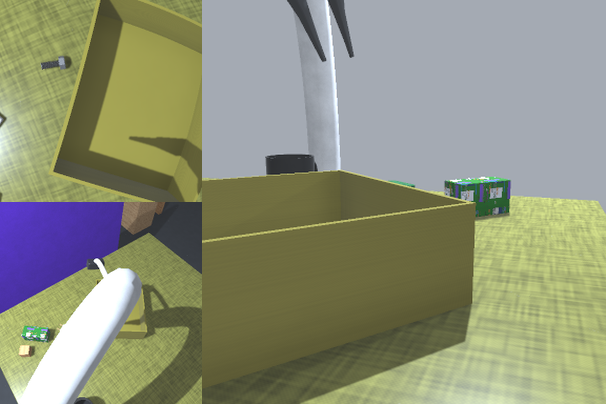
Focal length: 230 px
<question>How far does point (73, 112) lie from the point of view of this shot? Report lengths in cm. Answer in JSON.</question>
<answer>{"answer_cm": 36.0}</answer>
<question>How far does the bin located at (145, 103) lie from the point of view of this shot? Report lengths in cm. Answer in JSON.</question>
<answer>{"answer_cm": 37.6}</answer>
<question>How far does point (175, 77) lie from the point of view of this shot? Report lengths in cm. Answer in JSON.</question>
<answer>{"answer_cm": 38.6}</answer>
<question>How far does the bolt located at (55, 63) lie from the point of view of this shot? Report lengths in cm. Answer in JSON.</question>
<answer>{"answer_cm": 34.8}</answer>
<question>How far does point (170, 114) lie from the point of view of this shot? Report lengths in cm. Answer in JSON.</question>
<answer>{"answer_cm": 38.2}</answer>
